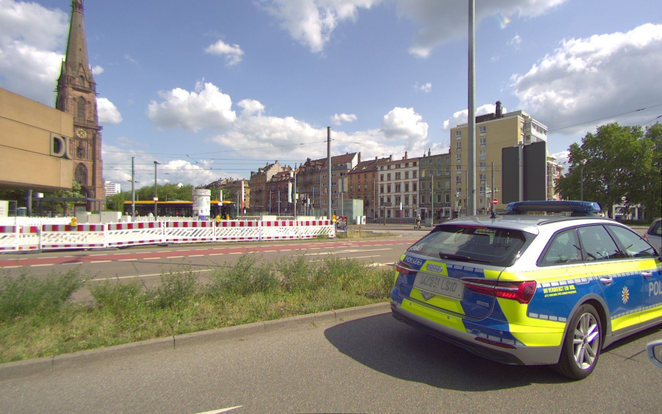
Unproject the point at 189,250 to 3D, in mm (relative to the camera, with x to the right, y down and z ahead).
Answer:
(-5373, 1472, 12627)

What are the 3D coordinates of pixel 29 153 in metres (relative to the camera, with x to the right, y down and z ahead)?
(-17.40, -3.06, 19.42)

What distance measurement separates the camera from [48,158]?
814 inches

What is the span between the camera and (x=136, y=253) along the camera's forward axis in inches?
461

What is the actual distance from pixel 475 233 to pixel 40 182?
2530cm

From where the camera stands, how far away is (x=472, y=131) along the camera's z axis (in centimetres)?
812

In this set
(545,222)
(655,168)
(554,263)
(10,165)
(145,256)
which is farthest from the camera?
(655,168)

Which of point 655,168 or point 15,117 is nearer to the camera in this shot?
point 15,117

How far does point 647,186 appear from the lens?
67.1m

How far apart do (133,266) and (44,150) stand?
674 inches

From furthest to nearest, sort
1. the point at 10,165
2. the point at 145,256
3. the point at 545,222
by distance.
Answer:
1. the point at 10,165
2. the point at 145,256
3. the point at 545,222

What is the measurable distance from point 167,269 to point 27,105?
18.3m

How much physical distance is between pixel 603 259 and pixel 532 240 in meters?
1.04

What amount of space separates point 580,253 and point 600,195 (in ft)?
271

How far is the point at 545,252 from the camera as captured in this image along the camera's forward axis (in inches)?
178

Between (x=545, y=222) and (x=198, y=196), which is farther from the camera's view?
(x=198, y=196)

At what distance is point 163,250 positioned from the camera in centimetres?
1263

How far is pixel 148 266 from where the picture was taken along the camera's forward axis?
9.15 meters

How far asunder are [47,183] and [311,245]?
17.7 m

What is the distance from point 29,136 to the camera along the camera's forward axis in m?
19.4

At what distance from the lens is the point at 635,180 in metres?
65.6

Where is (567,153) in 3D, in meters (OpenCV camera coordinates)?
(51.41, -11.88, 74.79)

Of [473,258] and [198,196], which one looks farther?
[198,196]
